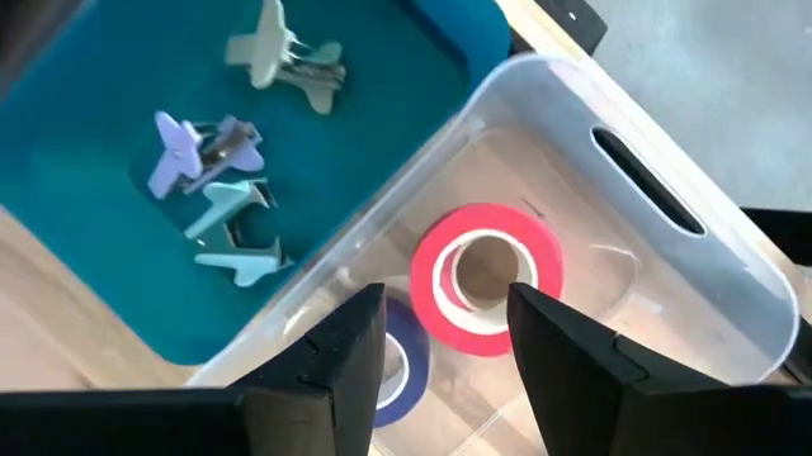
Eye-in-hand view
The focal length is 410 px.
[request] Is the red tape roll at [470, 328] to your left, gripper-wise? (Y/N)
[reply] N
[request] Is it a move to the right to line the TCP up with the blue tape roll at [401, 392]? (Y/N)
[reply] N
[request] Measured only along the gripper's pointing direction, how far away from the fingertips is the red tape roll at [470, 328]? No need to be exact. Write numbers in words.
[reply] Fifty millimetres
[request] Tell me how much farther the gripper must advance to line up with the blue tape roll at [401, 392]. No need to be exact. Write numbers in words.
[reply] Sixty millimetres
